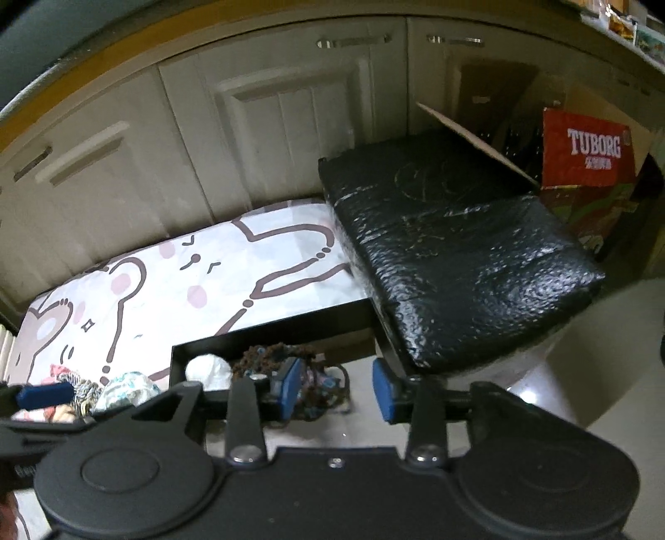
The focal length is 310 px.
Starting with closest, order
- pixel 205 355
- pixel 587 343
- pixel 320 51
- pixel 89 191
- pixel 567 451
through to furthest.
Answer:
pixel 567 451, pixel 205 355, pixel 320 51, pixel 89 191, pixel 587 343

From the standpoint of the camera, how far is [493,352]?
23.6 cm

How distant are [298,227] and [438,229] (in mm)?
226

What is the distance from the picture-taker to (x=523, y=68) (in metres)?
0.377

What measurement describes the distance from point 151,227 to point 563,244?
0.613 meters

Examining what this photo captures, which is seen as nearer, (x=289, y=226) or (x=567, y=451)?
(x=567, y=451)

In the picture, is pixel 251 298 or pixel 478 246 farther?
pixel 251 298

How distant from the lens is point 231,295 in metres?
0.391

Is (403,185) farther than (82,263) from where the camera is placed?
No

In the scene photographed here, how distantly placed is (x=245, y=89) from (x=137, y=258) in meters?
0.333

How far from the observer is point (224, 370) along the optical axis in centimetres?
26.6

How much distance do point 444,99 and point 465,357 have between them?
0.424 meters

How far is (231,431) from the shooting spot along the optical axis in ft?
0.205

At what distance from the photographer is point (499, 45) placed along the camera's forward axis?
1.135 feet

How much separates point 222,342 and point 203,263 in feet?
0.687

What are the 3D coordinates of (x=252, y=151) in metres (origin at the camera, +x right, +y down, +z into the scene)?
(-0.133, -0.209, 0.427)

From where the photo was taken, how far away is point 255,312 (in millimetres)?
368

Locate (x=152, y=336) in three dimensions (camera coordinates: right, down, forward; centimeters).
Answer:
(-24.9, 6.3, 35.6)

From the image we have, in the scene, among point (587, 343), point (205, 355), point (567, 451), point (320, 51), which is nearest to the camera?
point (567, 451)

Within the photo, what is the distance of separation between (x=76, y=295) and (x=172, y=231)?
237 millimetres

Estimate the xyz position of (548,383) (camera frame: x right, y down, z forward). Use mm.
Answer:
(360, 162, 427)

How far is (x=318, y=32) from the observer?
1.013 feet

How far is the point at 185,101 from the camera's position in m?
0.334
